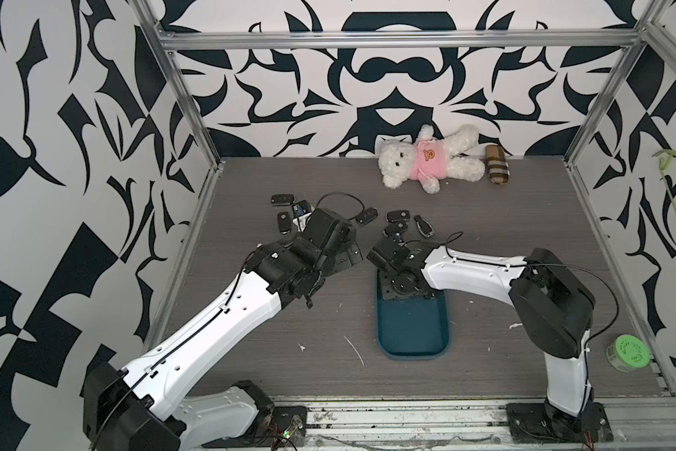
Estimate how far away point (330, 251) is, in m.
0.59
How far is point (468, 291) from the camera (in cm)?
60.8
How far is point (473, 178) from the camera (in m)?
1.09
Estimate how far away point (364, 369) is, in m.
0.83
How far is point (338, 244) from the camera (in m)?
0.59
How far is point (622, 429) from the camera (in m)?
0.75
